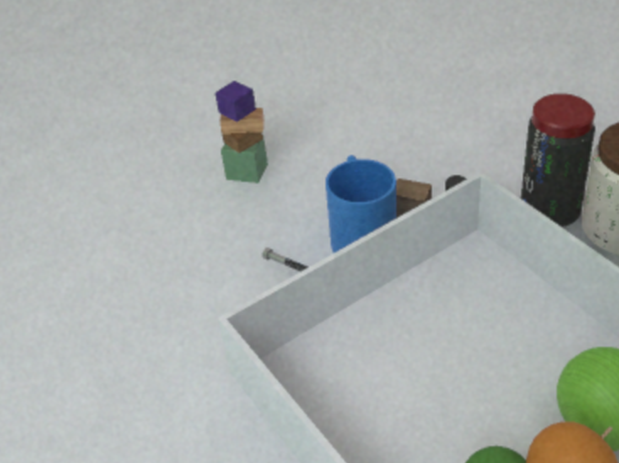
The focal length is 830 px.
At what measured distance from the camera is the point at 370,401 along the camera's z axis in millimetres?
719

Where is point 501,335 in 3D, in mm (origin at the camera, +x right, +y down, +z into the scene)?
(175, 94, 757)

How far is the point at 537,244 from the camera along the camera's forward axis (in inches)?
30.87

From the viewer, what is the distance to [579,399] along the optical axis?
2.072ft

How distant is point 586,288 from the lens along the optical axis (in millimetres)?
752

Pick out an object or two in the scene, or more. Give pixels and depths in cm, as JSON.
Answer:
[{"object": "block", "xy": [235, 101], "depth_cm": 88.0}, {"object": "jar", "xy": [559, 157], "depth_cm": 78.5}, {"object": "mug", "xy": [358, 187], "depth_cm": 85.4}]

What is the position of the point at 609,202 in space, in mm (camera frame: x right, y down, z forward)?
(286, -27, 781)

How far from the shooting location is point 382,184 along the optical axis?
84.0cm

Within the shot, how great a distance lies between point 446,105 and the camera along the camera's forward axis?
1.029 m

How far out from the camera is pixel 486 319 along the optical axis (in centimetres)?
77.3

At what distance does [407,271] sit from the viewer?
825mm
